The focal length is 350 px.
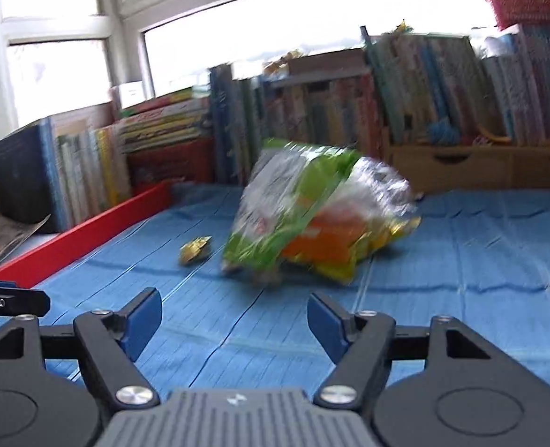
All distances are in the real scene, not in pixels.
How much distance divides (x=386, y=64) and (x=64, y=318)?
688 millimetres

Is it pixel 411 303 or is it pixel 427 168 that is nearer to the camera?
pixel 411 303

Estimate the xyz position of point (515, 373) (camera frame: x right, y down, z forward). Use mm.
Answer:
(53, 32, 58)

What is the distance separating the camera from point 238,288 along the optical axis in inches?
15.87

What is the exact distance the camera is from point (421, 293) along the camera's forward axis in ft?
1.104

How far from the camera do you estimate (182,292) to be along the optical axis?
1.332 feet

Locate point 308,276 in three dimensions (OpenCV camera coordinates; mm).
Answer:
(40, 62, 404)

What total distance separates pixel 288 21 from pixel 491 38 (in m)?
0.505

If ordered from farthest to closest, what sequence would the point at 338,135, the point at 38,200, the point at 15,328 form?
the point at 338,135, the point at 38,200, the point at 15,328

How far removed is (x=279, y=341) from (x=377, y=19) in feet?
2.470

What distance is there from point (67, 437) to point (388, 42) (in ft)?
2.392

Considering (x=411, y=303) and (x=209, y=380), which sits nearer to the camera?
(x=209, y=380)

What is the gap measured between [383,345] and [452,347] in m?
0.021

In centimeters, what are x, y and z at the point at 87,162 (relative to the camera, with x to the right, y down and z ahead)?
(-40.3, -13.0, 67.2)

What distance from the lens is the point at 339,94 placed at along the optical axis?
64.8 cm

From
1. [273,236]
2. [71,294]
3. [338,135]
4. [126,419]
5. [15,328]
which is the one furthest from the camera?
[338,135]

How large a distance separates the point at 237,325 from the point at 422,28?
67.7cm

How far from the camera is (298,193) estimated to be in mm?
375

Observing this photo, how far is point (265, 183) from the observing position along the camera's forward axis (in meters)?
0.455

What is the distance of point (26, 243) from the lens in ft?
1.602

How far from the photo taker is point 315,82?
2.160ft

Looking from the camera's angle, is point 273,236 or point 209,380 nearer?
point 209,380

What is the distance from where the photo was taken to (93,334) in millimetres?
74
